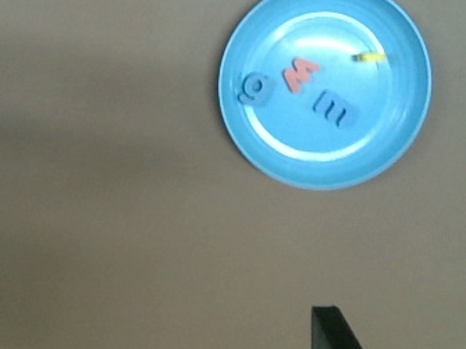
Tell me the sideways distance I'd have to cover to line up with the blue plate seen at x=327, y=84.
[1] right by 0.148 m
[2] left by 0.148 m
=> [1]
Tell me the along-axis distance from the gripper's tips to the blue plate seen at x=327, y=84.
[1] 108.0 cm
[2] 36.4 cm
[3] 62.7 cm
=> [2]
